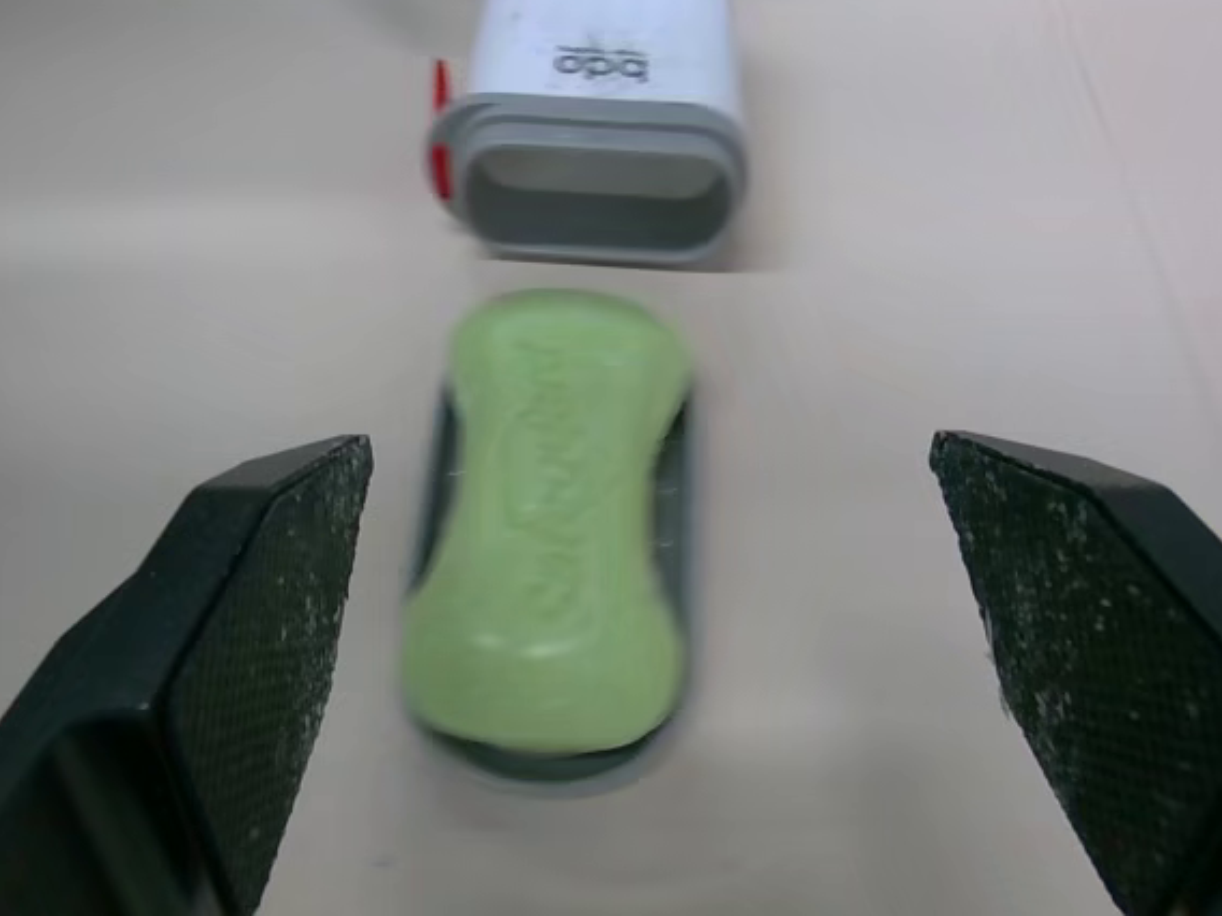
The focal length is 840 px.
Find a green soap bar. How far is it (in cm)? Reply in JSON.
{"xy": [543, 641], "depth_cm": 13.4}
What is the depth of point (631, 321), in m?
0.16
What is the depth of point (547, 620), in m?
0.14
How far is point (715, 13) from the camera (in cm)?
19.4
